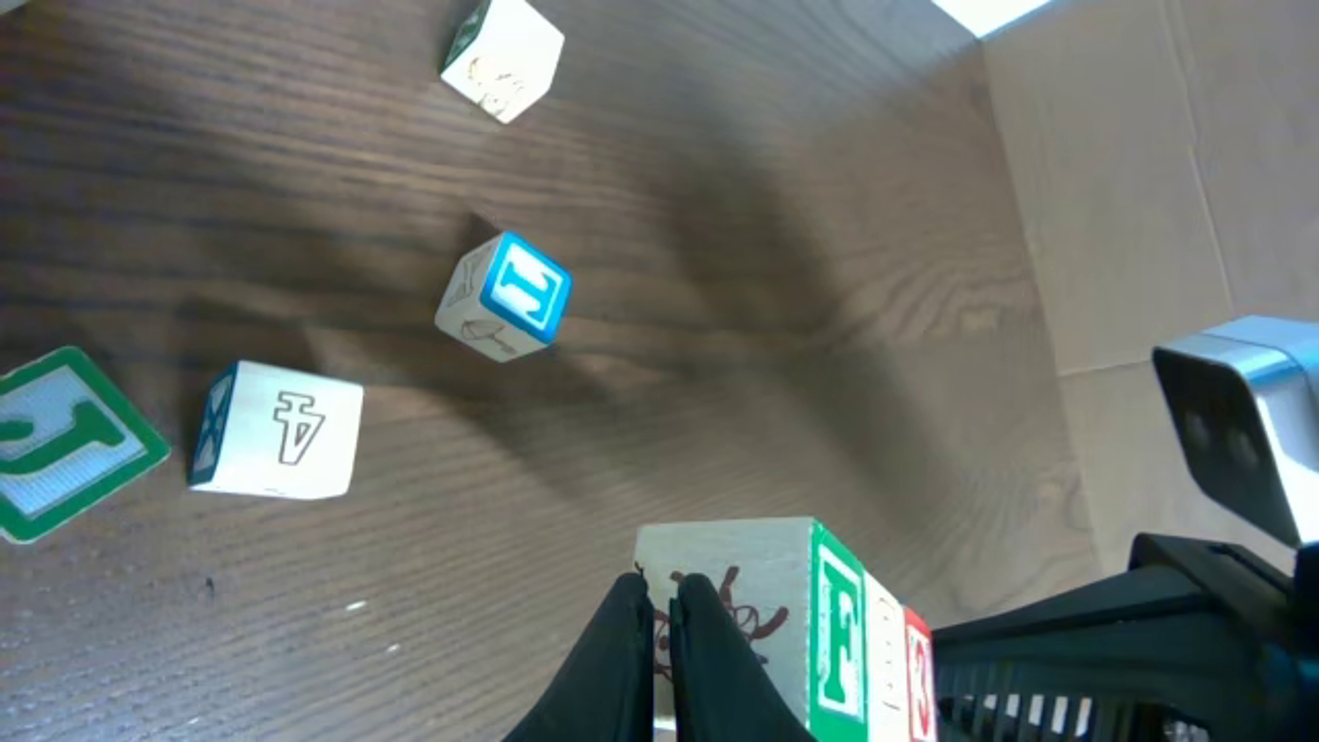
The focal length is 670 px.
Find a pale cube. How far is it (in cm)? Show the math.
Position in the image: (281, 421)
Endpoints: (203, 422), (355, 447)
Size in the image = sqrt((355 - 203)^2 + (447 - 422)^2) = 154 px
True size ≈ 3.7 cm
Depth = focal length * true size / size in the image = 670 * 3.7 / 154 = 16.1 cm
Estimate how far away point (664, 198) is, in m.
0.330
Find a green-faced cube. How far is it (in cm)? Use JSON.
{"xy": [817, 615], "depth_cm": 9.5}
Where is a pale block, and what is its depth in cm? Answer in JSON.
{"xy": [501, 60], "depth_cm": 23.7}
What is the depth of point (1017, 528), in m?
0.600
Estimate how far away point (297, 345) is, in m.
0.197
